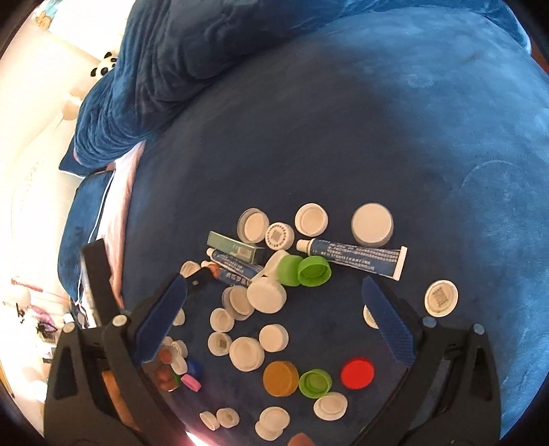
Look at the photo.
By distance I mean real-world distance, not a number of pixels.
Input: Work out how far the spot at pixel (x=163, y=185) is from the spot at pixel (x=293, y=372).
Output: Somewhere around 437 mm.
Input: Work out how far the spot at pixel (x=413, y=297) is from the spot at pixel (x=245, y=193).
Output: Somewhere around 232 mm.
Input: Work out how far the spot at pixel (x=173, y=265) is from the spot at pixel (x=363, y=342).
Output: Somewhere around 303 mm.
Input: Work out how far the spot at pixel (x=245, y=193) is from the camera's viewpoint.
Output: 279 mm.
